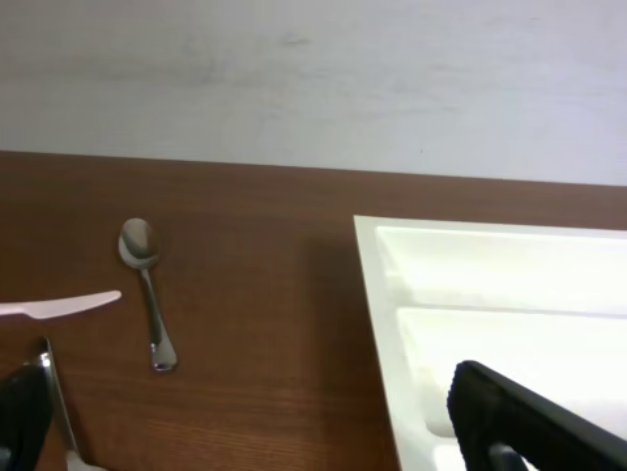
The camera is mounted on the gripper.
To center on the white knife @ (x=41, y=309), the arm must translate left.
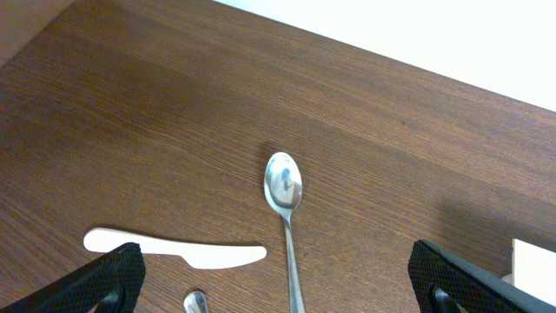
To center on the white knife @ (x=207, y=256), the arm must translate left.
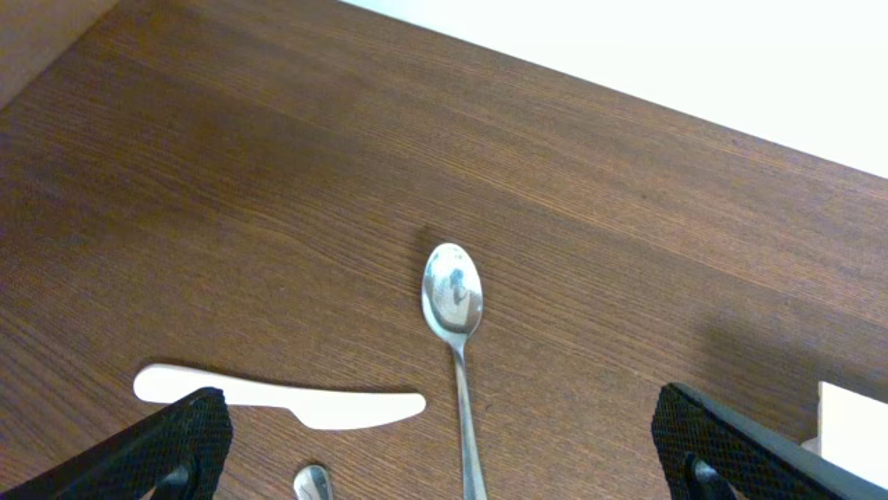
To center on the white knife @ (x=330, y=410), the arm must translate left.
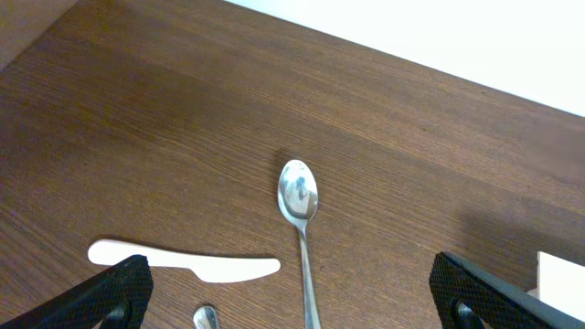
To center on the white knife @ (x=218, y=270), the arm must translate left.
